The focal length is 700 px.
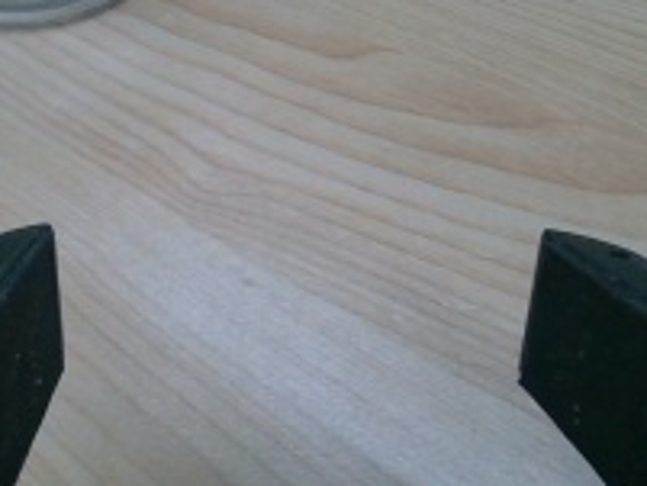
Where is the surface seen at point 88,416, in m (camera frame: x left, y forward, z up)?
(0.045, 0.129, -0.033)

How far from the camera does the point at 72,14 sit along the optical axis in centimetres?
20.9

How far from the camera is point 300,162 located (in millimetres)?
175

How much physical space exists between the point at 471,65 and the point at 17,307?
0.156 metres

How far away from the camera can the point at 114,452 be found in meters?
0.125

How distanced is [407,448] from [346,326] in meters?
0.028

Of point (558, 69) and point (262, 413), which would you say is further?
point (558, 69)

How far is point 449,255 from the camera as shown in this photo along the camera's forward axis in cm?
15.9

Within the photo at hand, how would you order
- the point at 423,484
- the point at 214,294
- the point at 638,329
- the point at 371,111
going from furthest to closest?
the point at 371,111 > the point at 214,294 > the point at 423,484 > the point at 638,329

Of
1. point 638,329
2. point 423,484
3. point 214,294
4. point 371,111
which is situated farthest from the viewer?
point 371,111

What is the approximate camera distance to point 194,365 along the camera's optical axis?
0.450ft

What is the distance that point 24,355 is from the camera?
81 mm

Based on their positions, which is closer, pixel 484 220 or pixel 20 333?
pixel 20 333

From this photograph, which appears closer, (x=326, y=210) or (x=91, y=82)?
(x=326, y=210)

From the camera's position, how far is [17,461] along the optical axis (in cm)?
7.8

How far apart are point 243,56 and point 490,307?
0.332ft

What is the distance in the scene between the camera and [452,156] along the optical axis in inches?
7.05

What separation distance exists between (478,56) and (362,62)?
33 millimetres

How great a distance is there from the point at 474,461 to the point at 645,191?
0.274 feet

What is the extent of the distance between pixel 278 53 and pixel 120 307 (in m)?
0.094

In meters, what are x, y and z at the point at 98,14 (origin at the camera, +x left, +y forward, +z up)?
(0.070, 0.212, 0.072)

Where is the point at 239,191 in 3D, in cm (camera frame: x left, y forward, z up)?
(2.0, 16.7, 1.2)

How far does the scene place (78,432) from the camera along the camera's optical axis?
0.416ft
